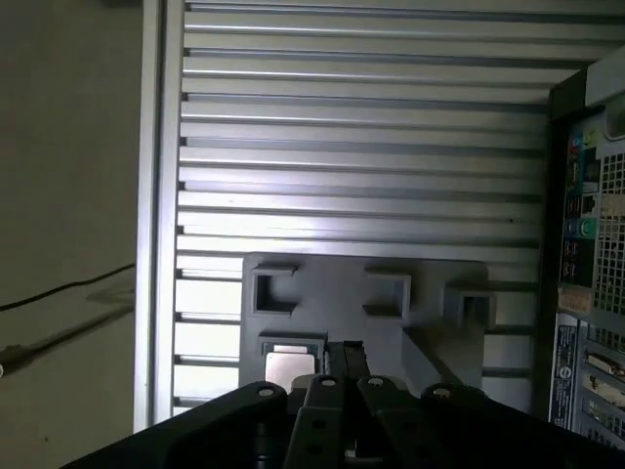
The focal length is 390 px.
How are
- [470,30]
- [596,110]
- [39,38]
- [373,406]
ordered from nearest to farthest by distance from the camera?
[373,406]
[596,110]
[470,30]
[39,38]

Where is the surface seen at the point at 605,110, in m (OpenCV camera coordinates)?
(0.214, -0.094, 0.280)

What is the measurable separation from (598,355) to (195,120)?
0.387 metres

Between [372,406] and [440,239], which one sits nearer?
[372,406]

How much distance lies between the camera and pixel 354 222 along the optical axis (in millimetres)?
345

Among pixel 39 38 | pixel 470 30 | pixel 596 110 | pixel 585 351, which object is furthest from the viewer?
pixel 39 38

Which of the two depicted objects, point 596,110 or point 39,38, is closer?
point 596,110

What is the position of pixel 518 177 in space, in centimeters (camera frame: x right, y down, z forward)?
(18.2, -5.5, 34.1)

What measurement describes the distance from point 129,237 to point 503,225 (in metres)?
1.093

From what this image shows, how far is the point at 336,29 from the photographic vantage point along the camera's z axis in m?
0.340

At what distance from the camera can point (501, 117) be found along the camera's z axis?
1.113 feet

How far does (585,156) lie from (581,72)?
0.063 meters

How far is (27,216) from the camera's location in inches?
45.64

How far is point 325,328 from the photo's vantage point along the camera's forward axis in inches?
13.49

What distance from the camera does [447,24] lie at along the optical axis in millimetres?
337

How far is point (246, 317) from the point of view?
34.3cm

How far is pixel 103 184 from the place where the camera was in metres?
1.155

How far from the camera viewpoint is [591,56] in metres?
0.336

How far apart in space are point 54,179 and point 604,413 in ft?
4.469

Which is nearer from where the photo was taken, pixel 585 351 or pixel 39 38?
pixel 585 351

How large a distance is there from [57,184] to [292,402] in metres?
1.312

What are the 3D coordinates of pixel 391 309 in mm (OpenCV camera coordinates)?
(66, 60, 328)

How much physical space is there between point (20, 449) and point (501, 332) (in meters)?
1.540
